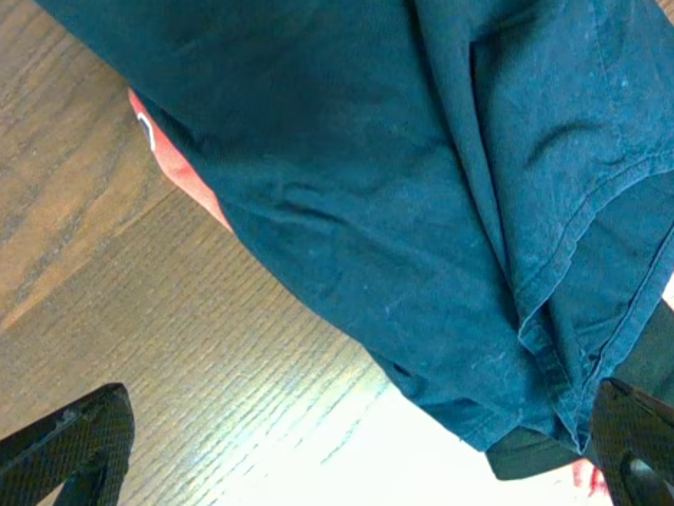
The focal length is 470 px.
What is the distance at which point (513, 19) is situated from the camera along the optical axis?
8.82 inches

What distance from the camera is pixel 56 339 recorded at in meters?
0.25

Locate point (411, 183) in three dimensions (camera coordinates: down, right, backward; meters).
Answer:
(-0.033, 0.036, -0.221)

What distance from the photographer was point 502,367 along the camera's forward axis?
232 millimetres

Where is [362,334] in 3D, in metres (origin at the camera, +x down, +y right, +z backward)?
(0.040, 0.013, -0.231)

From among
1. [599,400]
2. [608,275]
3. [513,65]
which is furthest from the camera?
[608,275]

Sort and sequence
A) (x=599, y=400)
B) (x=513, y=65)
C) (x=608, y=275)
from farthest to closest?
(x=608, y=275), (x=513, y=65), (x=599, y=400)

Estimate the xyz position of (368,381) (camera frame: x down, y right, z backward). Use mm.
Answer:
(71, 18, -257)

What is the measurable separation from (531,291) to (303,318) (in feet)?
0.39

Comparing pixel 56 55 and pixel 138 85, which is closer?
pixel 138 85

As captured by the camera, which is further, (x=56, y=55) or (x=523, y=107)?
(x=56, y=55)

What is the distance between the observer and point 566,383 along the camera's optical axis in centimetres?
20.9

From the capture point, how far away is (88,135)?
0.25 metres

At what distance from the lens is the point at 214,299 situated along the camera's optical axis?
253 millimetres

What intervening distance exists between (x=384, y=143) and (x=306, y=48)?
0.06 metres

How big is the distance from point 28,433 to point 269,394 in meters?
0.19

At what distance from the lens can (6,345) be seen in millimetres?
247

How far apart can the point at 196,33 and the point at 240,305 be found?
137mm

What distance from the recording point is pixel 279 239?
0.23 meters

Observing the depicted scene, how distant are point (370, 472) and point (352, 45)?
0.22 metres

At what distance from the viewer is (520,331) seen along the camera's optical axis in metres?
0.21

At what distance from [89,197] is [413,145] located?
6.69 inches

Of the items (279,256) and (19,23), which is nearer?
(279,256)
